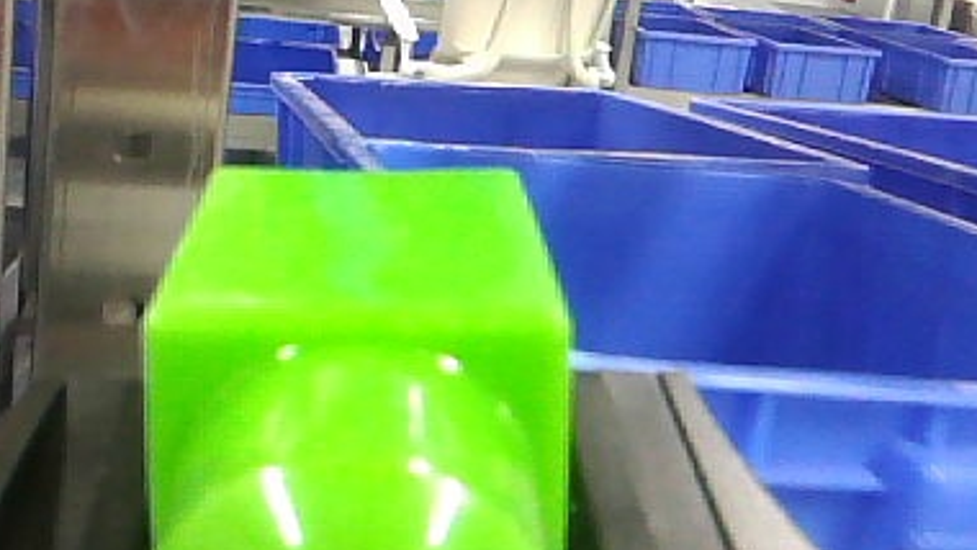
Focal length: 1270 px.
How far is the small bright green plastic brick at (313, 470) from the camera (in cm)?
9.3
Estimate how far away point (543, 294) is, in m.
0.10
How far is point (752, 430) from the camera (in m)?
0.34
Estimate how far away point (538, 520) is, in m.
0.09
